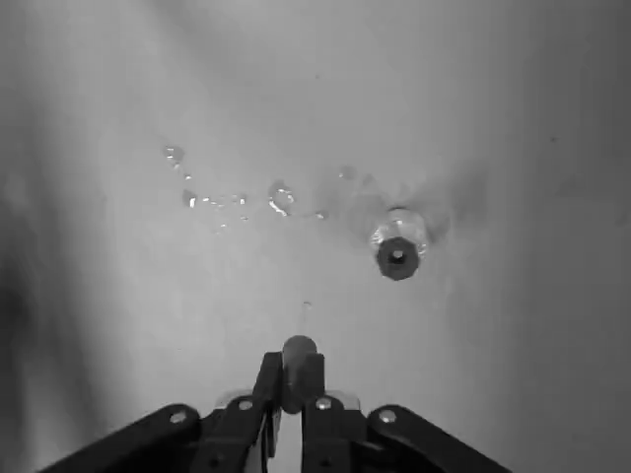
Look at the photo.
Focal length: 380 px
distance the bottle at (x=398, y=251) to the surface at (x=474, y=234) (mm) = 114
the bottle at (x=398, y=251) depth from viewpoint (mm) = 331
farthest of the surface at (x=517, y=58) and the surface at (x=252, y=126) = surface at (x=252, y=126)
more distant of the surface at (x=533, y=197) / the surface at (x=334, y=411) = surface at (x=533, y=197)
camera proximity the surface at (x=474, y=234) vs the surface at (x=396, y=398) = surface at (x=474, y=234)
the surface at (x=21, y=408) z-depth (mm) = 618
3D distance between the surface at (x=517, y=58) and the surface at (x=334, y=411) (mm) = 374
